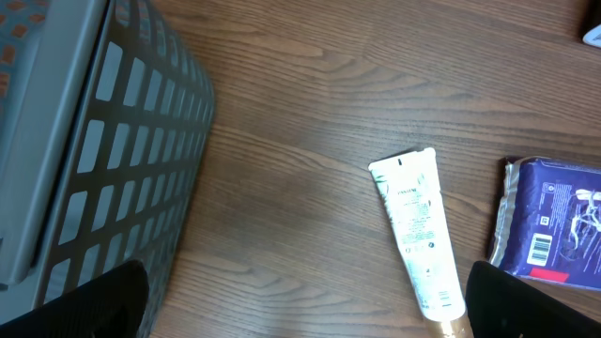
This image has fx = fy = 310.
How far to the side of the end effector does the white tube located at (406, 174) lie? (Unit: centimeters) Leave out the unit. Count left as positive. -11.9
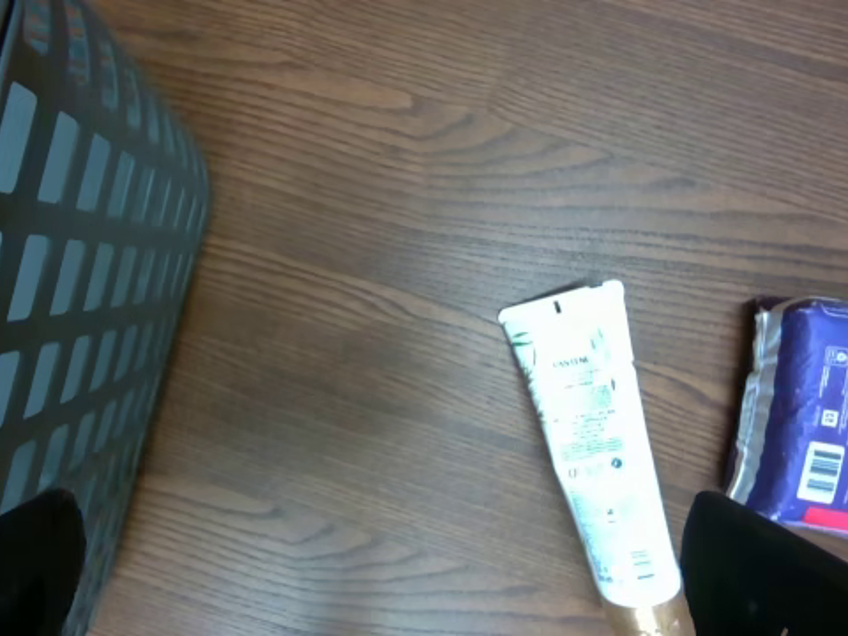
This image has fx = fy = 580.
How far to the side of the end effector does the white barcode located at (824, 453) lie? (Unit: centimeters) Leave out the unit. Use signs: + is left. -25.0
